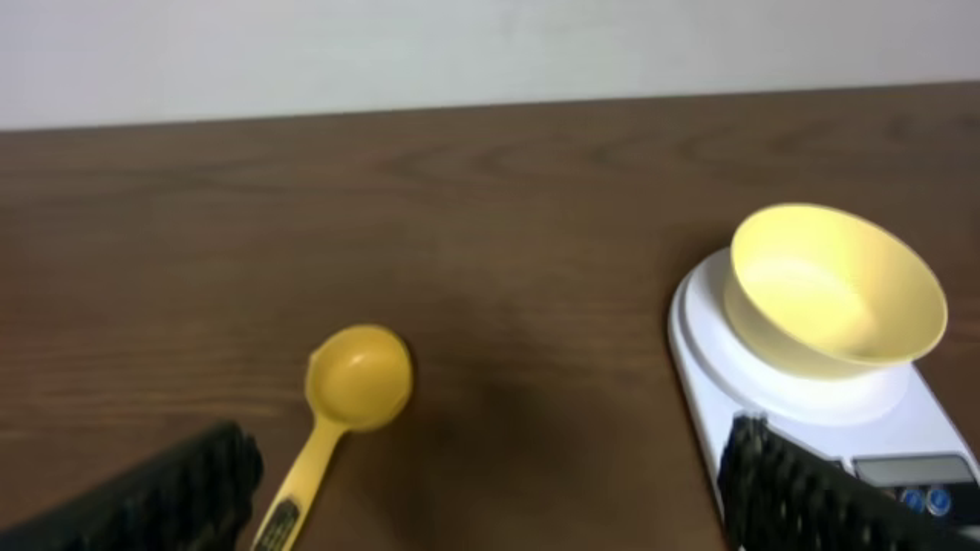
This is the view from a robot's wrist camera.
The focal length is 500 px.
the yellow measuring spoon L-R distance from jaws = 8.7 cm left
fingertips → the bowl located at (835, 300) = 32.2 cm
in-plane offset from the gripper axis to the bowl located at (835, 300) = 22.5 cm right / 8.5 cm down
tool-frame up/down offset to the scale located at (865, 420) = 13.4 cm down
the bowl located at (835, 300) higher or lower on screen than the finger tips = higher
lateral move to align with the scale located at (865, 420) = 22.1 cm right
